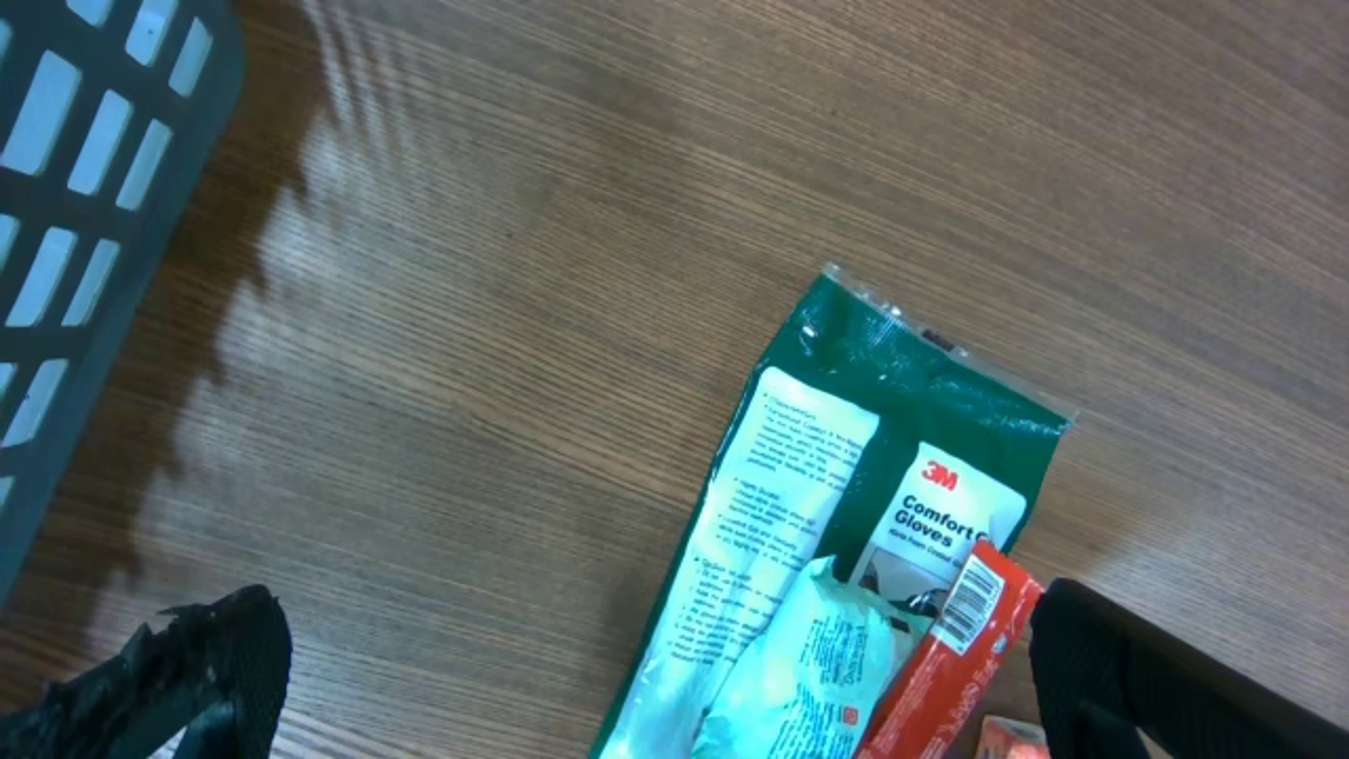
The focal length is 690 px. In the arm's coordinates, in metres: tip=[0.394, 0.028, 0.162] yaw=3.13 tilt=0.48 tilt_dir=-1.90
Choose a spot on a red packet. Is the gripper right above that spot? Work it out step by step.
Red packet: at (930, 703)
Going straight down, the gripper lands at: (600, 466)
Offset right in the picture: about 0.112 m
Offset up in the picture: about -0.077 m
Picture right, in the arm's axes = (cos(yaw), sin(yaw)) = (cos(3.13), sin(3.13)) = (-1.000, 0.012)
Picture up, in the arm's axes = (-sin(yaw), cos(yaw)) = (-0.012, -1.000)
Move = offset right * picture right + offset up * picture up = 0.112 * (-1.000, 0.012) + (-0.077) * (-0.012, -1.000) = (-0.111, 0.078) m
Target = tip + move = (0.394, 0.028) + (-0.111, 0.078) = (0.283, 0.106) m
Distance to move = sqrt((-0.111)^2 + 0.078^2) = 0.136 m
Lined up (within 0.02 m)? 0.136 >= 0.02, so no
